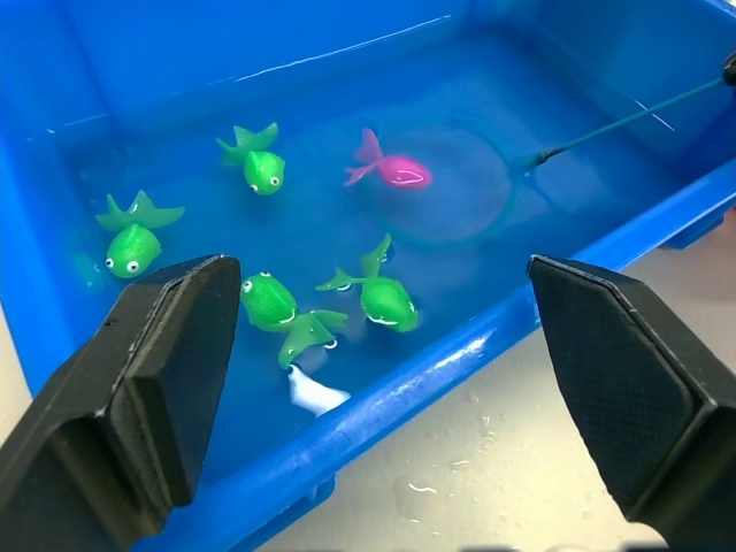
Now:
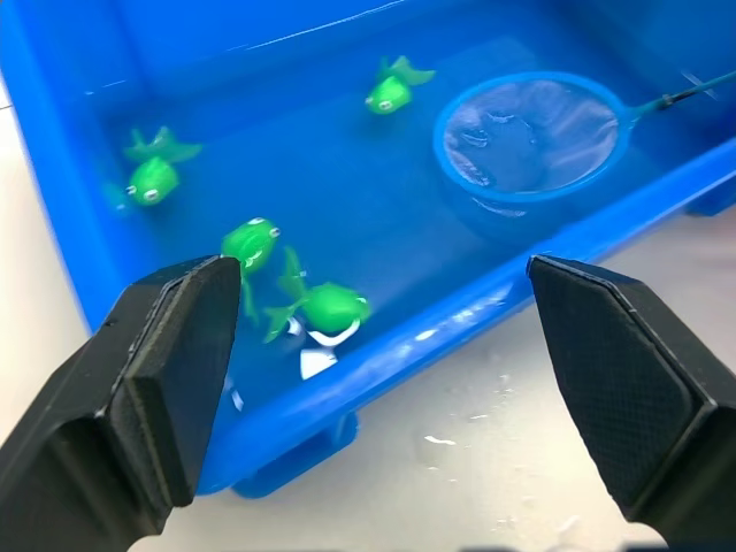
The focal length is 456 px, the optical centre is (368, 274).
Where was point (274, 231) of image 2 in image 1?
moved
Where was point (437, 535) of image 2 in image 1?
out of view
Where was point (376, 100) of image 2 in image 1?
moved
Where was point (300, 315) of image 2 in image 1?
moved
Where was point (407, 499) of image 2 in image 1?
out of view
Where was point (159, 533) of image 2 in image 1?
on the gripper
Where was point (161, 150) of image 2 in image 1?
moved
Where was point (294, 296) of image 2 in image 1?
moved
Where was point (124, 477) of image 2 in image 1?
on the gripper
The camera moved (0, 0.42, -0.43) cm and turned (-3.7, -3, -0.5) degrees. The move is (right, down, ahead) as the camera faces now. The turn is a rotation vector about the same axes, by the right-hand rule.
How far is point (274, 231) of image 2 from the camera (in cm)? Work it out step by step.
Same point in image 1: it moved, so can't triangulate
Depth ≈ 16.9 cm
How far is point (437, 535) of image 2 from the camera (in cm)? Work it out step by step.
Same point in image 1: out of view, so can't triangulate
Depth ≈ 14.7 cm
